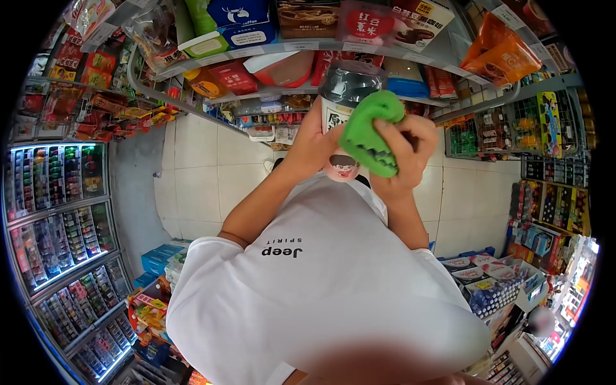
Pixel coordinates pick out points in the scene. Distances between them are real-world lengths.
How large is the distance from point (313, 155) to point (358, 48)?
0.624 feet

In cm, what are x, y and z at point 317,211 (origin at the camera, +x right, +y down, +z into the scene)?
(2.5, 3.0, 34.6)

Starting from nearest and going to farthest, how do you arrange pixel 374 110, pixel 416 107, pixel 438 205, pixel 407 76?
pixel 374 110, pixel 407 76, pixel 416 107, pixel 438 205

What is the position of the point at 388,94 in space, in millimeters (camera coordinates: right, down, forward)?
(81, -94, 156)

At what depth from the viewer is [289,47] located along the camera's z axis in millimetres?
237

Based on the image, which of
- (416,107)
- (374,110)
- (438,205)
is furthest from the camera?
(438,205)

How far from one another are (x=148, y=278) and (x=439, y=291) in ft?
5.55

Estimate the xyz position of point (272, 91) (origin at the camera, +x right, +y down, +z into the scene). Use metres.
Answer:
(-0.074, -0.254, 0.435)

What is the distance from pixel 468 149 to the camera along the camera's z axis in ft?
3.39

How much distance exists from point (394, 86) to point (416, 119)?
0.31m

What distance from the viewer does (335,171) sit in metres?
0.27

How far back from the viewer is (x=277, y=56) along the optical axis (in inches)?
9.94

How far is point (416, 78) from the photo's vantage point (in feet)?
1.26

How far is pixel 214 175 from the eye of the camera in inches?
62.04

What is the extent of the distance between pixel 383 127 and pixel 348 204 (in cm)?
22.3

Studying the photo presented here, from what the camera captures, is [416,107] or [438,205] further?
[438,205]

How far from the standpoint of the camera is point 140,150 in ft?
4.96

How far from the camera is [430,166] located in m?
1.49

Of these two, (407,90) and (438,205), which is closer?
(407,90)

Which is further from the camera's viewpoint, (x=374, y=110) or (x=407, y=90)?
(x=407, y=90)

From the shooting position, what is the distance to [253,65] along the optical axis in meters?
0.26

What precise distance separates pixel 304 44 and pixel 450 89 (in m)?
0.42

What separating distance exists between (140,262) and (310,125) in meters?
2.44
